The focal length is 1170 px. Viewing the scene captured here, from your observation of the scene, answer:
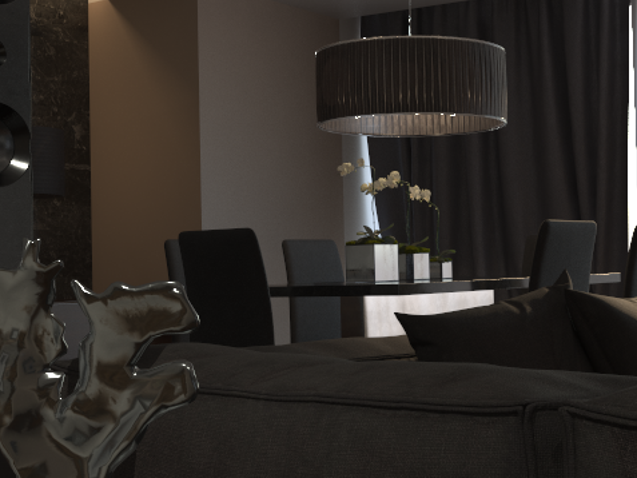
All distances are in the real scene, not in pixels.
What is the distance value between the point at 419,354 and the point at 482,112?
269cm

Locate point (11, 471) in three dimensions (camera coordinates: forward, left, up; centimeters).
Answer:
(139, 33, -26)

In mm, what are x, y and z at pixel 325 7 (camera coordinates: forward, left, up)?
(7661, -48, 1492)

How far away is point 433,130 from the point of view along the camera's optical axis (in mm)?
5207

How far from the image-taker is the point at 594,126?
7.22 meters

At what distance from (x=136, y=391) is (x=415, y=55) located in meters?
3.76

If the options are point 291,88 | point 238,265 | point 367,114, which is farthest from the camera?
point 291,88

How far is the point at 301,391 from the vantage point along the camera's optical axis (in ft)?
5.01

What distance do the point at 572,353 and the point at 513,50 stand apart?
18.2ft

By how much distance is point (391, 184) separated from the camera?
4.97 meters

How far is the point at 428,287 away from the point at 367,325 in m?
0.53

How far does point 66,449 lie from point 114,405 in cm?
5

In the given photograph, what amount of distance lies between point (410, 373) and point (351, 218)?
664 centimetres

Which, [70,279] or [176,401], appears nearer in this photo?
[176,401]

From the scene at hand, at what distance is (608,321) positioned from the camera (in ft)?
7.35

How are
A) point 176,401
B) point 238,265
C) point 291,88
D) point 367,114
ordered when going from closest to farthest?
point 176,401 < point 238,265 < point 367,114 < point 291,88

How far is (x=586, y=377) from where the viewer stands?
4.39 ft

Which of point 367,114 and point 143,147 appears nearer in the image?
point 367,114

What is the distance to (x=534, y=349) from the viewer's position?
215cm

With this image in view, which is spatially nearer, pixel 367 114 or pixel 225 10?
pixel 367 114

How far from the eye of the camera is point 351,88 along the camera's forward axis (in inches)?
184

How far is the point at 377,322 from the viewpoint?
465cm

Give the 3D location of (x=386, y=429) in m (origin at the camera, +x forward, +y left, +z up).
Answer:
(1.35, -0.08, -0.22)
